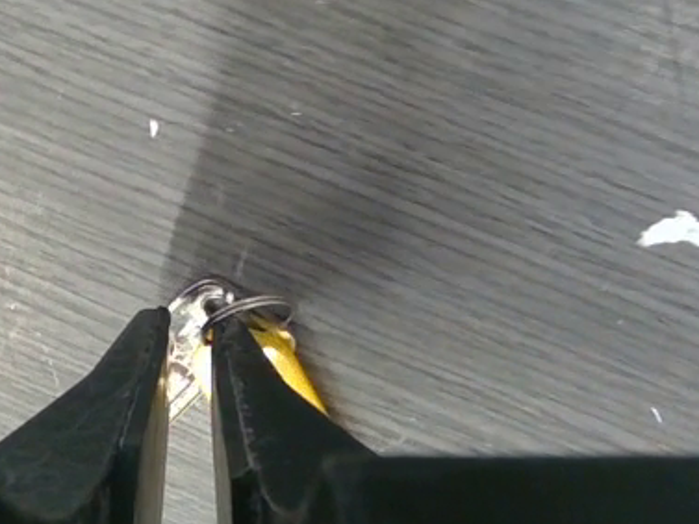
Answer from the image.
**Question:** Out of point (584,376) and point (564,8), which one is the farther away?
Options: point (584,376) | point (564,8)
**Answer:** point (584,376)

**Question:** Estimate the camera's range to point (694,69).
Options: 0.305 metres | 0.071 metres | 0.187 metres | 0.115 metres
**Answer:** 0.115 metres

**Question:** Could you estimate how far point (408,287) is from the camera?
Options: 0.143 metres | 0.073 metres
**Answer:** 0.143 metres

**Question:** How far would I have to move to get from point (694,69) to point (408,287) in a straight line?
Options: 0.054 metres | 0.020 metres | 0.012 metres | 0.033 metres
**Answer:** 0.054 metres

**Question:** Quick one: depth of point (141,108)?
Options: 0.130 metres | 0.054 metres | 0.084 metres | 0.035 metres
**Answer:** 0.130 metres

**Question:** How far from the camera would you say point (258,300) is?
Options: 0.149 metres | 0.081 metres
**Answer:** 0.149 metres

